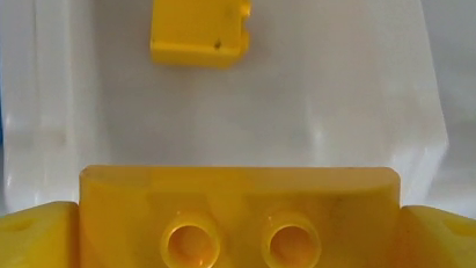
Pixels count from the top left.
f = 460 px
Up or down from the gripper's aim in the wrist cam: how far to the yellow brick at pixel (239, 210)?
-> 0.016 m up.
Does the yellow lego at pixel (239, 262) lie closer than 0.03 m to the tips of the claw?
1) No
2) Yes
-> 2)
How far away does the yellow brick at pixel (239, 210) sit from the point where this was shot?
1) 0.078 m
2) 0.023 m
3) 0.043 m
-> 1)
